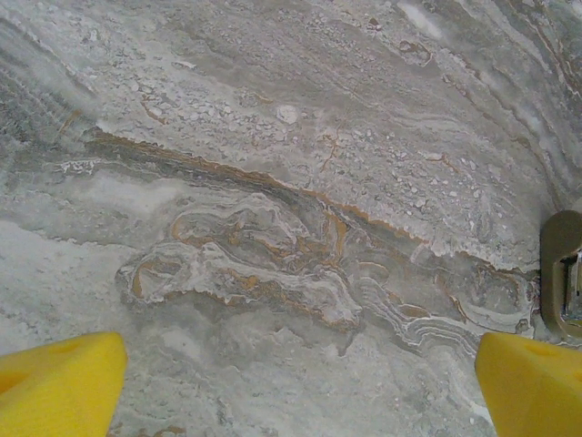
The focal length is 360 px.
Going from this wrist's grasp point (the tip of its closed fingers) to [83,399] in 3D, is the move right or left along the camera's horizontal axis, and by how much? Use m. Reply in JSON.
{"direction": "left", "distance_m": 0.048}

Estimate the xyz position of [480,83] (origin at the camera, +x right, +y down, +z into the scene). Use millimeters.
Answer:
(115, -84, 220)

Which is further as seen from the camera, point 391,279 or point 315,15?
point 315,15

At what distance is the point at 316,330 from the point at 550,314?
13.0cm

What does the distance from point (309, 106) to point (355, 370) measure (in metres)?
0.13

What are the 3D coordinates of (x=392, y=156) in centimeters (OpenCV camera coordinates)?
(5.1, -3.3, 18.9)

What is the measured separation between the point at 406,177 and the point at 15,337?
0.18 m

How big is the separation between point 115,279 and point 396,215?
132mm

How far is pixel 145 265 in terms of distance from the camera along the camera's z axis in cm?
14.5

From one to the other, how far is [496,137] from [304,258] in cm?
14.3

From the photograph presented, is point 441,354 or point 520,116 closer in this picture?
point 441,354

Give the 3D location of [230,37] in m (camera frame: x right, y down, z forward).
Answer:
(-0.033, -0.092, 0.180)

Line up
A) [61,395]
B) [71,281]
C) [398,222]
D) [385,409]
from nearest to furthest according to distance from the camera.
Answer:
[61,395]
[71,281]
[385,409]
[398,222]

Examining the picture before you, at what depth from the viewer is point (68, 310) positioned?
134mm

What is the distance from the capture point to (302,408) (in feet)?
0.49

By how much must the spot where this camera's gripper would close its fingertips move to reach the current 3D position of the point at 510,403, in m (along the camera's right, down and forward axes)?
(0.047, 0.006, -0.014)

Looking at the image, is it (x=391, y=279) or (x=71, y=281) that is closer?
(x=71, y=281)

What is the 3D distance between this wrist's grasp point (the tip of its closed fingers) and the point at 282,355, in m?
0.06

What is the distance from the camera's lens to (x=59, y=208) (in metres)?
0.14

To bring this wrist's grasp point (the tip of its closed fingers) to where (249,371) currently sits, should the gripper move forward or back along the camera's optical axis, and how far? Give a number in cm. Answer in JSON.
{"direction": "forward", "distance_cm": 5.3}

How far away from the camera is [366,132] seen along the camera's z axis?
0.619 feet

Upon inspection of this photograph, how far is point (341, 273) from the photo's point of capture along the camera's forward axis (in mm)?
167

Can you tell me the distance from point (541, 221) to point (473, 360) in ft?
0.31

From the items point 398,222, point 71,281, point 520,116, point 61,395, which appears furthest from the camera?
point 520,116

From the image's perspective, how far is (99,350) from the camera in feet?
0.27

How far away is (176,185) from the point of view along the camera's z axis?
0.16 m

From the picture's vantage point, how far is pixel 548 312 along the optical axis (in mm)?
188
